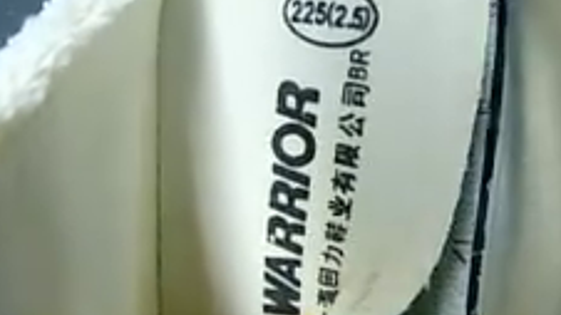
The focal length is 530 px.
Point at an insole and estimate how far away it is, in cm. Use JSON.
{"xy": [326, 35], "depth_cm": 8.7}
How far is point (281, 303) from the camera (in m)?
0.094
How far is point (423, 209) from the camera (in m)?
0.088
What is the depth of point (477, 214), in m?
0.088
